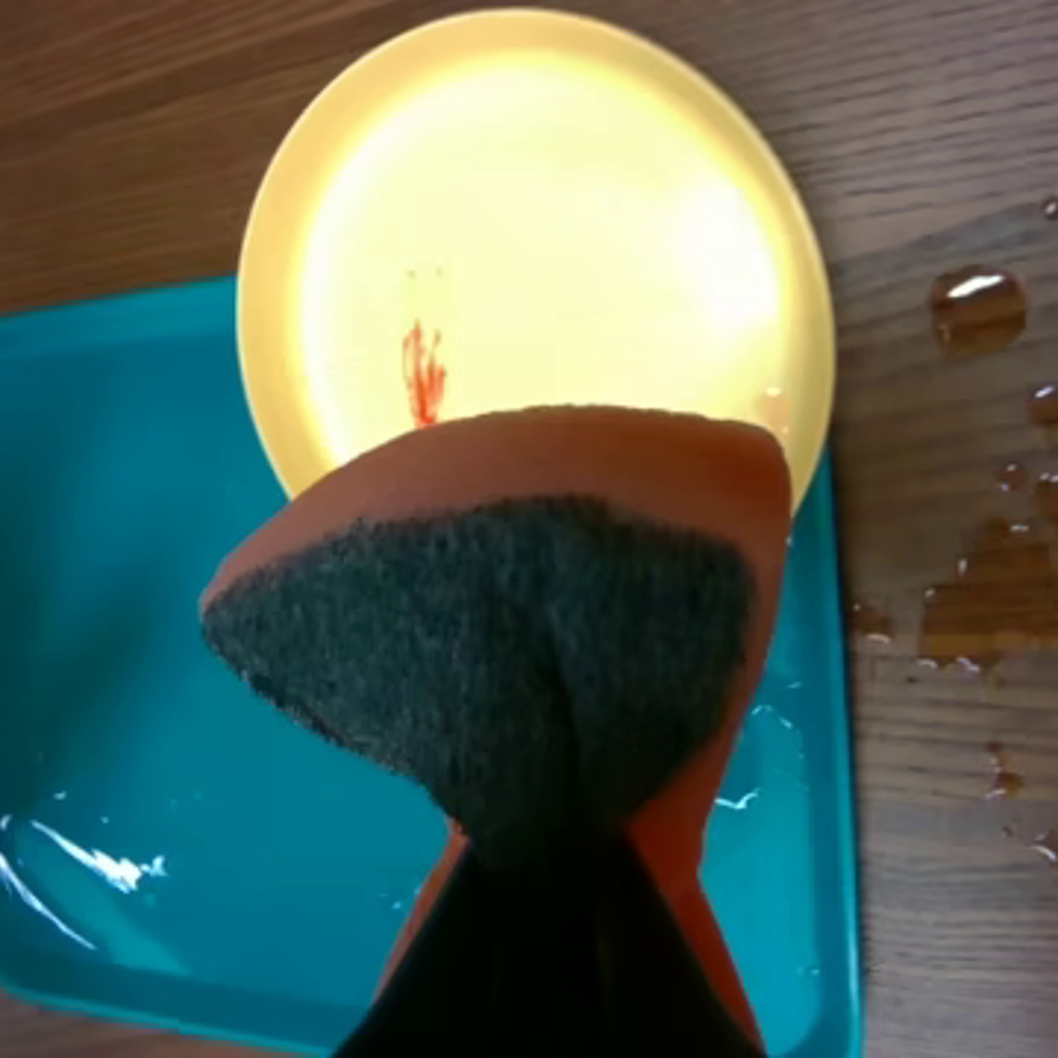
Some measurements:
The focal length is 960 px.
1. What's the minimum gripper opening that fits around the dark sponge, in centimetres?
4 cm
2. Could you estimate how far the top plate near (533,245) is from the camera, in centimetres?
29 cm
